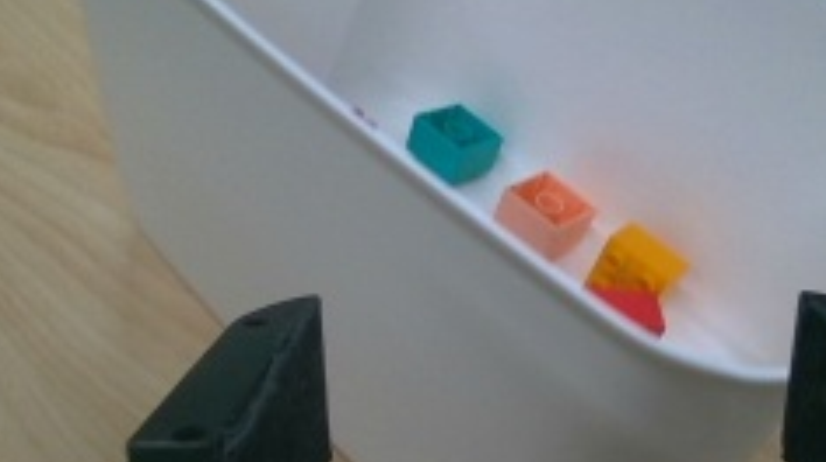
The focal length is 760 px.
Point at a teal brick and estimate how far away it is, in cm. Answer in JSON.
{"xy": [453, 141], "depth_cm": 35.1}
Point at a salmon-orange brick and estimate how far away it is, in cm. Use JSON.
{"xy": [544, 215], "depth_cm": 33.1}
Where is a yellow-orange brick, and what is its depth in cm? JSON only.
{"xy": [635, 257], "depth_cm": 31.0}
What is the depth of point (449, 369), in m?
0.175
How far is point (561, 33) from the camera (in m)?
0.324
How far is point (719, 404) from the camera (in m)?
0.135
